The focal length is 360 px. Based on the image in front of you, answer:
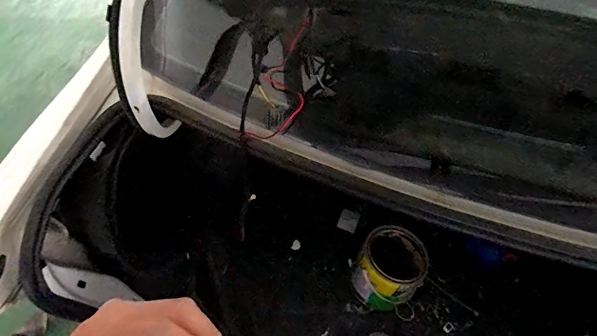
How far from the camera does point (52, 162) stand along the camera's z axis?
547 millimetres

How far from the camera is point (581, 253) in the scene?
1.324ft

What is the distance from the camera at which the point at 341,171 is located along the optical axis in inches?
18.66

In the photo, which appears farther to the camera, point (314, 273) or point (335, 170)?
point (314, 273)

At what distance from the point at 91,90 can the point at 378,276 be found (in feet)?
2.302

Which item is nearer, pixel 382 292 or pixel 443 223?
pixel 443 223

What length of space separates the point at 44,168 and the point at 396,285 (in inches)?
28.35

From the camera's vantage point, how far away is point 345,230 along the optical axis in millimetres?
1079

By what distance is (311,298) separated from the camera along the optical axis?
3.218 feet

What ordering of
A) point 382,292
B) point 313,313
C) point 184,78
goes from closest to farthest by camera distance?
point 184,78, point 382,292, point 313,313

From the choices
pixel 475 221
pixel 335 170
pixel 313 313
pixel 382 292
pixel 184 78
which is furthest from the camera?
pixel 313 313

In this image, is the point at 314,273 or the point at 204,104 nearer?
the point at 204,104

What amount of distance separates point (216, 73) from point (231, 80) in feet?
0.097

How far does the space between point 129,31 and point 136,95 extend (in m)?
0.088

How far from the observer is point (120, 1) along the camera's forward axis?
47.5 centimetres

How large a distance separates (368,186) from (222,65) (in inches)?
14.45

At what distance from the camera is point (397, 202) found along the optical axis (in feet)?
1.468

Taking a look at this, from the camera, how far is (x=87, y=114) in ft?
1.944

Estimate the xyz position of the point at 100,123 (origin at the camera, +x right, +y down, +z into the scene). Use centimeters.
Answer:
(-31.2, -6.9, 56.9)

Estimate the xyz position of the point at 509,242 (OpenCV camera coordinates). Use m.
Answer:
(0.242, 0.085, 0.415)

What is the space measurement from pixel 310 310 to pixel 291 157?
1.999ft

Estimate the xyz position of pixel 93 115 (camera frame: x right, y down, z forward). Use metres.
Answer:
(-0.340, -0.088, 0.602)

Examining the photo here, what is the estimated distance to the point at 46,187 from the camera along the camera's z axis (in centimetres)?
54.6
